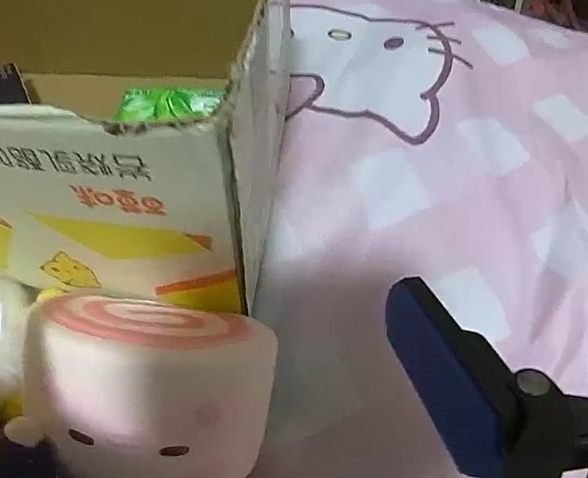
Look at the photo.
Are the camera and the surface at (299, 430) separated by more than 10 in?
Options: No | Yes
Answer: No
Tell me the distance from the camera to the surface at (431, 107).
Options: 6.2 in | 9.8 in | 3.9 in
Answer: 9.8 in
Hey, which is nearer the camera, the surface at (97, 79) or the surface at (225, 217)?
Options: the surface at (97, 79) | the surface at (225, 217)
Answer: the surface at (225, 217)
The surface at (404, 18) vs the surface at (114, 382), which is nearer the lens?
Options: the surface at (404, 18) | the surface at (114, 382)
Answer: the surface at (114, 382)
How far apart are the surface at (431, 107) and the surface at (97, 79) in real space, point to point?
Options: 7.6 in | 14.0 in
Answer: 7.6 in
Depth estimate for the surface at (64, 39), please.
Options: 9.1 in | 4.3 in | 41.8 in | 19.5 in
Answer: 9.1 in
